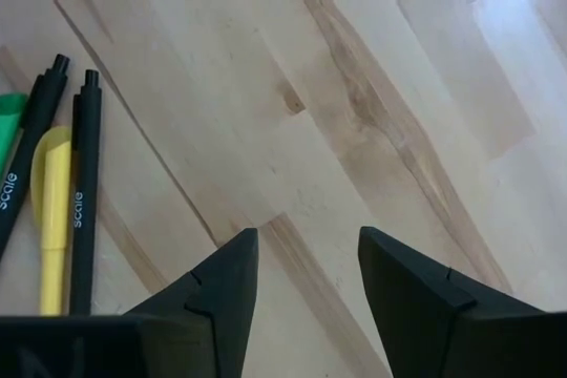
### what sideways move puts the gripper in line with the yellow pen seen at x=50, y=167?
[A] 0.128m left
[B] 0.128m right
A

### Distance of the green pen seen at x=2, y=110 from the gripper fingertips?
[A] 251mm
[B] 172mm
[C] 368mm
B

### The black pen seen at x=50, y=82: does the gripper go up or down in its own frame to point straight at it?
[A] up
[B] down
A

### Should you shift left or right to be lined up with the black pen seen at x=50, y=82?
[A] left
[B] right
A

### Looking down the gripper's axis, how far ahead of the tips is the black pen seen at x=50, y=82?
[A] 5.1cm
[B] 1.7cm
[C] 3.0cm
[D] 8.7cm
D

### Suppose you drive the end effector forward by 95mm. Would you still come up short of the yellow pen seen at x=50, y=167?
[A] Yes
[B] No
B

